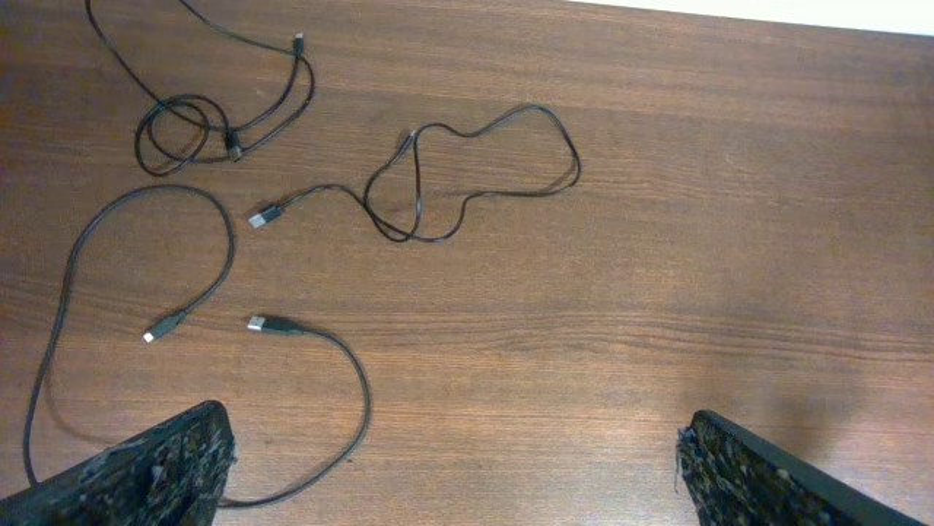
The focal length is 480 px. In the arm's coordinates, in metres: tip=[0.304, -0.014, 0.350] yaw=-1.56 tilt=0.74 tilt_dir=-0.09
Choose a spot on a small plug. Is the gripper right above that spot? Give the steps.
Small plug: at (167, 323)
Going straight down, the gripper lands at: (432, 406)
Error right in the image ~ -0.246 m
Error up in the image ~ 0.071 m
Image right, in the arm's axes = (cos(yaw), sin(yaw)) = (cos(-1.56), sin(-1.56)) = (0.011, -1.000)
Image up, in the arm's axes = (-sin(yaw), cos(yaw)) = (1.000, 0.011)
Move = error right * image right + error up * image up = -0.246 * (0.011, -1.000) + 0.071 * (1.000, 0.011) = (0.068, 0.247) m
New position = tip + move = (0.304, -0.014) + (0.068, 0.247) = (0.372, 0.233) m
Length of the move = sqrt(0.068**2 + 0.247**2) = 0.256 m
Lined up (within 0.02 m)? 0.256 >= 0.02, so no
